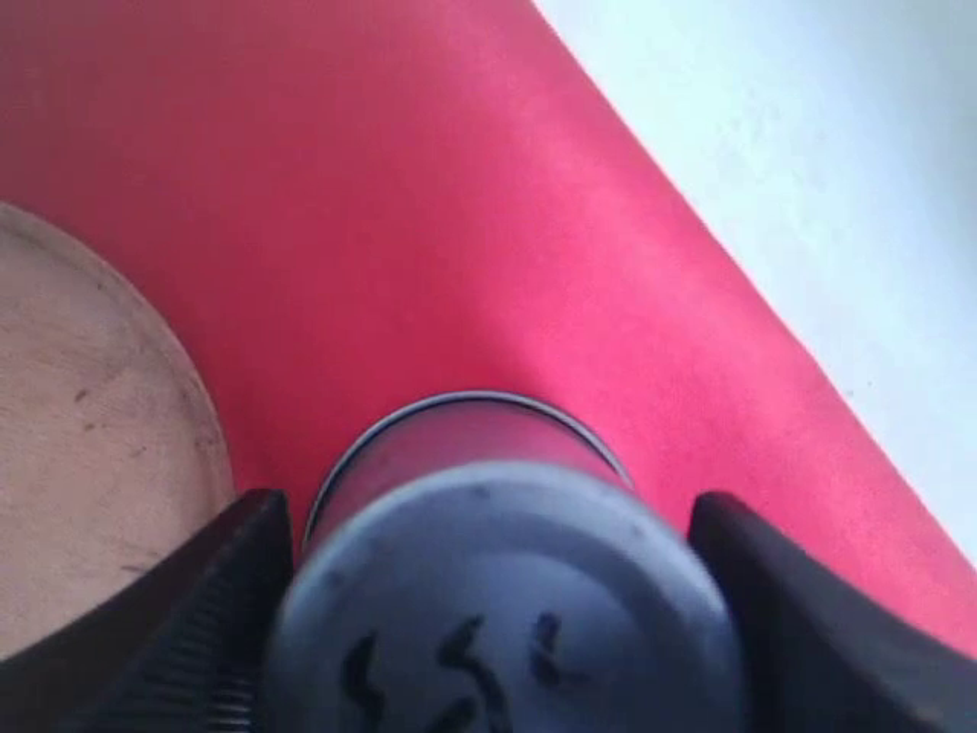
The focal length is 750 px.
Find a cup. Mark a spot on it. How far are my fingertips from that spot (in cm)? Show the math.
Where the fingertips would meet: pixel (495, 548), depth ≈ 12.0 cm
Cup: pixel (489, 581), depth ≈ 8.6 cm
Ahead = object depth - fingertip depth = 8.6 - 12.0 = -3.4 cm
Right of the fingertips ≈ -0.1 cm
Down from the fingertips ≈ -0.6 cm
Distance = √(ahead² + right² + down²) = √((-3.4)² + (-0.1)² + (-0.6)²) = 3.5 cm
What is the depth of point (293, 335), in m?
0.164
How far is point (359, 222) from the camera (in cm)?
16.6
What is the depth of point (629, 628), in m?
0.083
